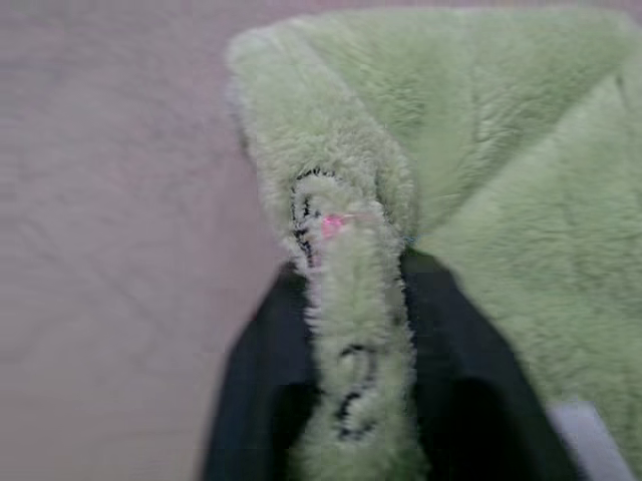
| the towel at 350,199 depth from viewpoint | 72 millimeters |
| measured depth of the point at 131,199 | 129 millimeters |
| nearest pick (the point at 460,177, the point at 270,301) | the point at 270,301 |
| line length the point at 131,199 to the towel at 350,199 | 88 millimeters |
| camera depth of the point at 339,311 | 61 millimeters |
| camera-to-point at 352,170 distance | 78 millimeters |
